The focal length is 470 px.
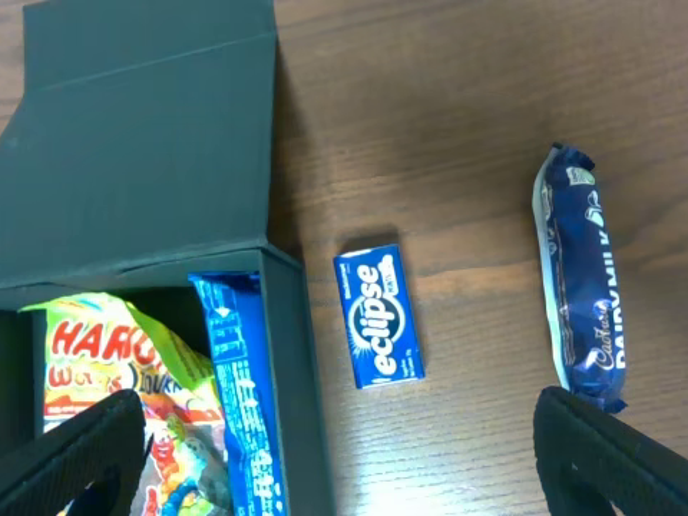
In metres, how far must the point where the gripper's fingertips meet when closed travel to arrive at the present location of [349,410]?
0.194

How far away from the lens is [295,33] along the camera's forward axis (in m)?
0.322

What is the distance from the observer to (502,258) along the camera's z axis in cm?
28.0

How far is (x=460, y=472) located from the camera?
26.6cm

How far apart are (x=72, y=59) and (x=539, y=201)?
34.7 cm

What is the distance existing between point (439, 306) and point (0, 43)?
0.393 metres

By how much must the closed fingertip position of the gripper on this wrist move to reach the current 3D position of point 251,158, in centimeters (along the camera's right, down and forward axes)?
(-4.8, -8.8, 15.6)

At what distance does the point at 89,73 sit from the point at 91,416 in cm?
34.0

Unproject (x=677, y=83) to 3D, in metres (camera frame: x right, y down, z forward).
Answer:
(0.200, -0.105, 0.281)

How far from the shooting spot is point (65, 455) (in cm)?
6.9

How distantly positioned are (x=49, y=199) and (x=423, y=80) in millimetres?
242

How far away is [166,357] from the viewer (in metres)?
0.261

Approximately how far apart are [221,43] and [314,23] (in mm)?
68

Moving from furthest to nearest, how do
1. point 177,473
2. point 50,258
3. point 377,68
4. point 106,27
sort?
point 106,27 > point 377,68 > point 177,473 > point 50,258

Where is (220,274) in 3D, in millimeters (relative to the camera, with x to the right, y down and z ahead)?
(-69, 9, 256)

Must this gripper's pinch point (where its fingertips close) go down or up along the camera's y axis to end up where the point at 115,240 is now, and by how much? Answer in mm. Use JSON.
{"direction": "up", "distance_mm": 44}

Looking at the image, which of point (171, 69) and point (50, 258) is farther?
point (171, 69)

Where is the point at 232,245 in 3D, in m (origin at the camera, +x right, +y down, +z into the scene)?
(-0.053, -0.006, 0.220)

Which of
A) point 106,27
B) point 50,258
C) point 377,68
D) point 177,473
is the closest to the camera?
point 50,258

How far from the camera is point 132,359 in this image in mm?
271

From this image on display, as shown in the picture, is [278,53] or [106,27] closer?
[278,53]

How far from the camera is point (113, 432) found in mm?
82

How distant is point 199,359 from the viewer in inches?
10.89

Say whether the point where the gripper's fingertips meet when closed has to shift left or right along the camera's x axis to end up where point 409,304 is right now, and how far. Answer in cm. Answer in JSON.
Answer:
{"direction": "right", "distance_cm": 3.9}

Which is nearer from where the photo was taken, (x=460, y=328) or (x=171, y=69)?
(x=460, y=328)

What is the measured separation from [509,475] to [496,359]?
0.211 feet

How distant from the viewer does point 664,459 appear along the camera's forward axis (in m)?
0.062
